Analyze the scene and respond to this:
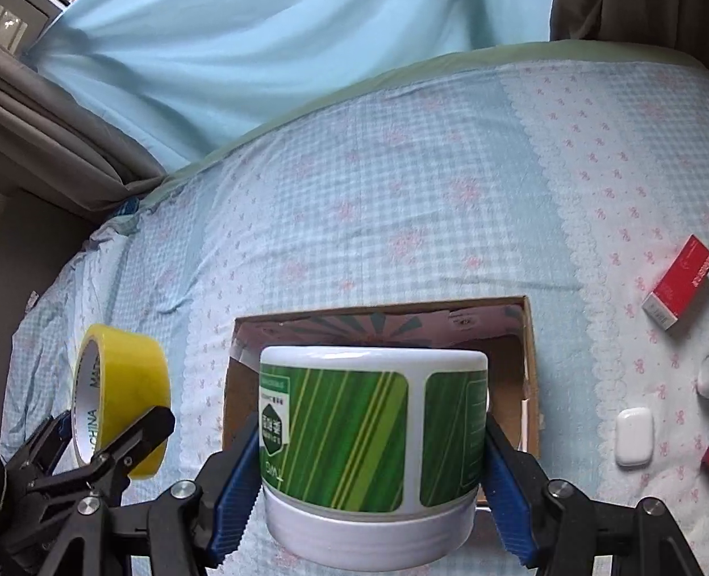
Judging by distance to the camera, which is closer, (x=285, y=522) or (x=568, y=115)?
(x=285, y=522)

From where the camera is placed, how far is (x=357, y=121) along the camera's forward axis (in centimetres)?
57.5

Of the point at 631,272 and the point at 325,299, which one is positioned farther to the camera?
the point at 325,299

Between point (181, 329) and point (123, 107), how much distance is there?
2.765 ft

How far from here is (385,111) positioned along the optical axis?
55.6 centimetres

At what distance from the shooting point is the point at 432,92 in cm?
52.6

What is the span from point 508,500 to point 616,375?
317 mm

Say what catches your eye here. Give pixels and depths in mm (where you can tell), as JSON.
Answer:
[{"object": "bed", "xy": [425, 180], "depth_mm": 468}, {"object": "open cardboard box", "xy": [532, 374], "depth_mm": 237}, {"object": "red carton", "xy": [681, 283]}, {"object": "white earbud case", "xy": [634, 437], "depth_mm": 233}]

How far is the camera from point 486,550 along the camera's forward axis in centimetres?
26.3

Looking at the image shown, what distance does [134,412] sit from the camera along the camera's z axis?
15.5 centimetres

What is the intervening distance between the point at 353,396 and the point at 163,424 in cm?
14.7

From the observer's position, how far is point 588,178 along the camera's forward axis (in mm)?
359

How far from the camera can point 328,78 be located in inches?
33.00

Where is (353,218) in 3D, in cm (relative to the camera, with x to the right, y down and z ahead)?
(-0.2, -10.0, 49.6)

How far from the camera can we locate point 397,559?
0.06 m

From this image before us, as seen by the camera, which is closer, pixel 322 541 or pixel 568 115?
pixel 322 541

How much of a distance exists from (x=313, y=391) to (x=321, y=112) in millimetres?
679

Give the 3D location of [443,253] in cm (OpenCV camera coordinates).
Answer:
(10.8, -4.4, 41.5)
